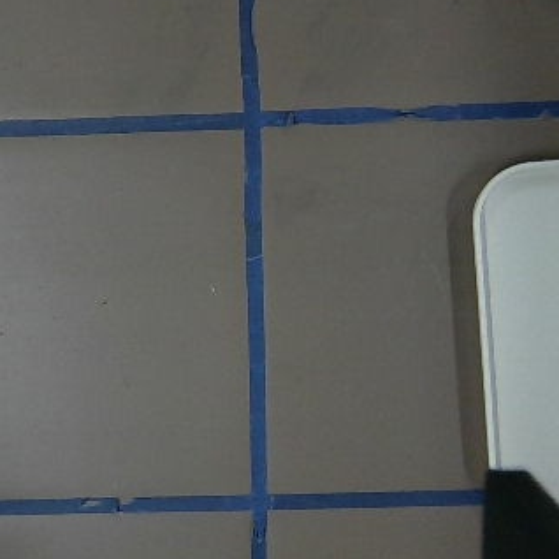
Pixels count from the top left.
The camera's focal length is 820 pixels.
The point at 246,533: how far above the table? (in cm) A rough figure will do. 0
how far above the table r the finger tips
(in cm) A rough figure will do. 34
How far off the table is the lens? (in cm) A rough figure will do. 50
